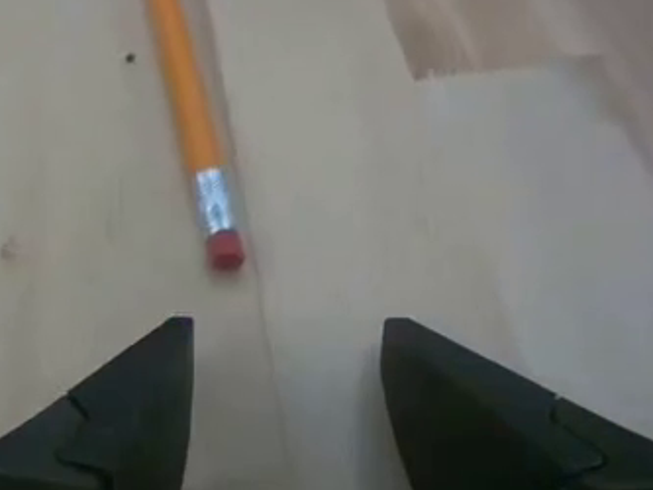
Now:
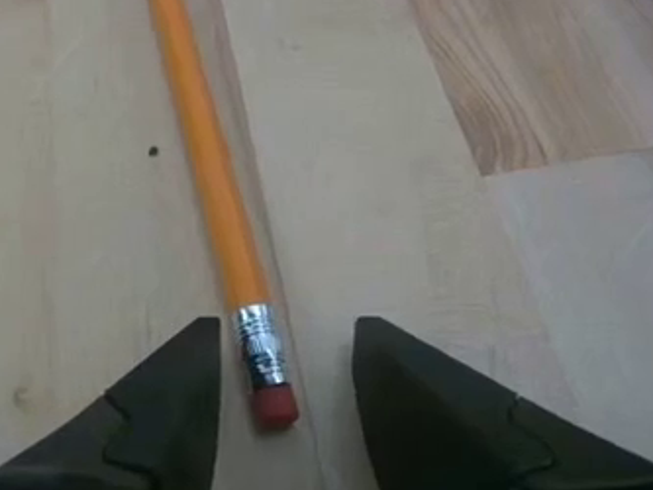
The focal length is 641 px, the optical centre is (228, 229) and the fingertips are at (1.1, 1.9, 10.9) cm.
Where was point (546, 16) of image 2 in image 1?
out of view
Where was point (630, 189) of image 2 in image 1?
[546, 94]
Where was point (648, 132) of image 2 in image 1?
[562, 47]
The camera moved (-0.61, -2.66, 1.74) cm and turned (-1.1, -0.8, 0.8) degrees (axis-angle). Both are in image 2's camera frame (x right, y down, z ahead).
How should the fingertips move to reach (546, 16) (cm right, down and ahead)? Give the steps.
Match in image 1: out of view, so can't triangulate
Depth by eye ≈ 14.4 cm
Right of the camera = (x − centre x) × depth ÷ focal length = (546 − 228) × 14.4 ÷ 641 = 7.1 cm
Down from the camera = (y − centre y) × depth ÷ focal length = (16 − 229) × 14.4 ÷ 641 = -4.8 cm
Offset = (right, down, depth) − fingertips = (7.1, -4.8, 14.4) − (1.1, 1.9, 10.9) = (6.0, -6.7, 3.5) cm
Is that point where the fingertips would close? no
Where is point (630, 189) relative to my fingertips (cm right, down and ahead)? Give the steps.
Match in image 1: (546, 94)
Lens distortion: small
With the camera's turn undone = (546, 94) rotated by (1.1, 0.8, -0.8) degrees = (557, 76)
Parallax in y = 76 − 189 = -113 px
Pixels from centre = 76 − 229 = -153 px
Depth = (focal length × move down − pixels from centre × move ahead) ÷ parallax = (641 × (-2.66) − (-153) × 1.74) ÷ (-113) = (-1705.06 − (-266.22)) ÷ (-113) = -1438.84 ÷ (-113) = 12.7 cm
Right of the camera = (x − centre x) × depth ÷ focal length = (630 − 228) × 12.7 ÷ 641 = 8.0 cm
Down from the camera = (y − centre y) × depth ÷ focal length = (189 − 229) × 12.7 ÷ 641 = -0.8 cm
Offset = (right, down, depth) − fingertips = (8.0, -0.8, 12.7) − (1.1, 1.9, 10.9) = (6.9, -2.7, 1.8) cm
Is that point where the fingertips would close? no
